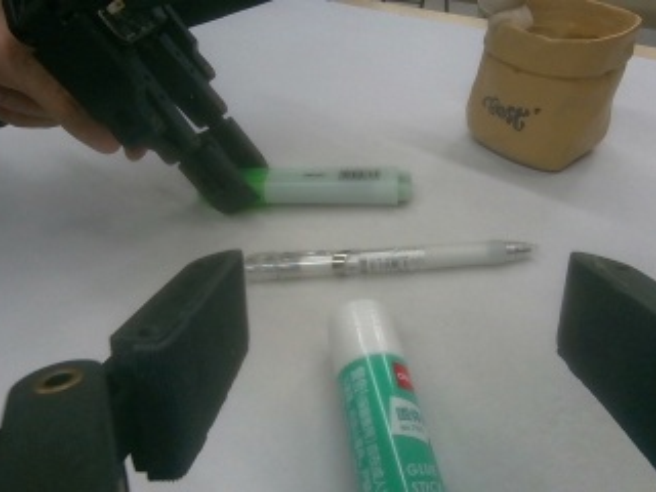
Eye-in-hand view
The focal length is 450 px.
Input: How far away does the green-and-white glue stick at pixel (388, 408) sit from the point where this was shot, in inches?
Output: 5.3
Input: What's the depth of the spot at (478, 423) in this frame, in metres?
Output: 0.155
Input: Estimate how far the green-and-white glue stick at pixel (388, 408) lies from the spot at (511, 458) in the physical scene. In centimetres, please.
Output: 4.9
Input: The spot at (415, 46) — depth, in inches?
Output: 17.3
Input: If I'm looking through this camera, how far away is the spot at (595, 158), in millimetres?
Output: 267
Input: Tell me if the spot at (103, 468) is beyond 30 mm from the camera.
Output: Yes
